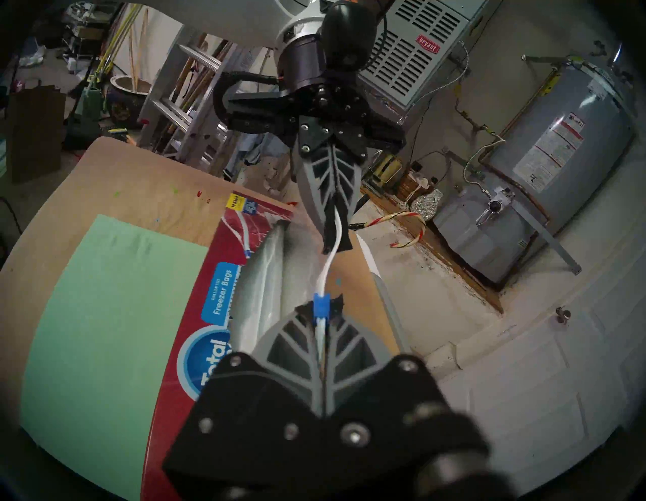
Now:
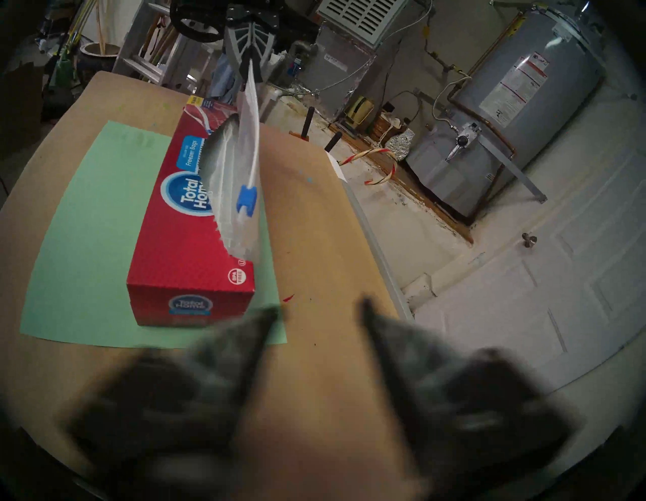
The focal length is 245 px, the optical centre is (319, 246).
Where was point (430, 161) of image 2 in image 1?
[459, 225]
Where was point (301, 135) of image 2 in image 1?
hidden
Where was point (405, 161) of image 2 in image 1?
[432, 221]
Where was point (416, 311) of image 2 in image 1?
[438, 383]
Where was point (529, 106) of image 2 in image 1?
[564, 170]
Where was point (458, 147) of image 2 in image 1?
[490, 211]
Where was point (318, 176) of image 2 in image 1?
[347, 273]
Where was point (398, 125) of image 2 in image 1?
[426, 186]
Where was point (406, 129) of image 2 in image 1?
[434, 189]
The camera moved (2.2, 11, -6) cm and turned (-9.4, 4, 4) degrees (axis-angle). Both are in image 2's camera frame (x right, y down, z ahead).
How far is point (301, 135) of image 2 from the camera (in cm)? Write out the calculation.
Match in image 1: hidden, so can't triangulate
Depth: about 121.5 cm
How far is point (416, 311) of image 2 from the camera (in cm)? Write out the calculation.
Match in image 1: (438, 383)
Lens distortion: too large to triangulate
Depth: about 161.6 cm
